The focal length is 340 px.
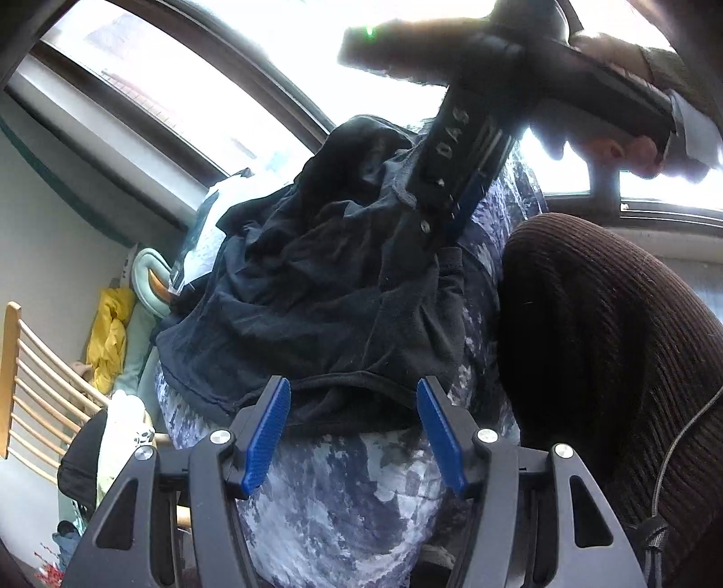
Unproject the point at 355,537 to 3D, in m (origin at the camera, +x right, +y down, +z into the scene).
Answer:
(-0.004, 0.152, 0.190)

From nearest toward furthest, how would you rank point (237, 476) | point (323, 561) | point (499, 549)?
point (499, 549) → point (237, 476) → point (323, 561)

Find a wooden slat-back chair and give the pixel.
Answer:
(27,385)

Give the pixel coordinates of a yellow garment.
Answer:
(108, 334)

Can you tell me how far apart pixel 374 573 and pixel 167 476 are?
18.4cm

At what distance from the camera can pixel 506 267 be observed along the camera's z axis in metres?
0.284

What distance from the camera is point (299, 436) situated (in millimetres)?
255

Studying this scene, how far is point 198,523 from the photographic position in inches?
1.82

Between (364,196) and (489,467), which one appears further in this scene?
(364,196)

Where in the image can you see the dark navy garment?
(316, 289)

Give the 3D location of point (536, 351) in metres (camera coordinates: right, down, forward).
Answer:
(0.144, 0.027, 0.241)

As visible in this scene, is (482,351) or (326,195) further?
(326,195)

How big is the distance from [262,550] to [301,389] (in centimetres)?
15.5

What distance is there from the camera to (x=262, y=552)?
22.3 cm

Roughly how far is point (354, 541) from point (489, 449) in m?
0.177

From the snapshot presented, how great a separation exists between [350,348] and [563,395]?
176 mm

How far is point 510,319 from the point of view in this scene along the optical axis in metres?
0.268

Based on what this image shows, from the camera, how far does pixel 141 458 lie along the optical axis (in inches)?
2.40

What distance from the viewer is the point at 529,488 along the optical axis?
0.208ft

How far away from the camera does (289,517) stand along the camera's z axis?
0.226 m
